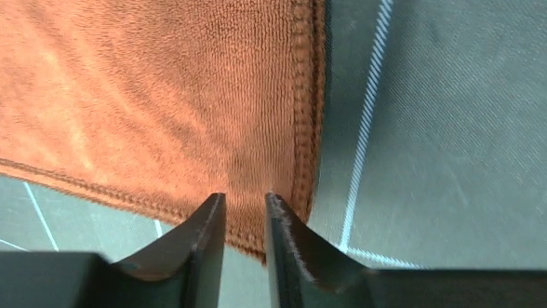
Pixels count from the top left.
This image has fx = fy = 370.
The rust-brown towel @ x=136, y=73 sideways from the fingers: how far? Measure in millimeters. Left 45 millimeters
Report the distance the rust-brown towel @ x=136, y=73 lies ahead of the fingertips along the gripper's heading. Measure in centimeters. 4.1 centimeters
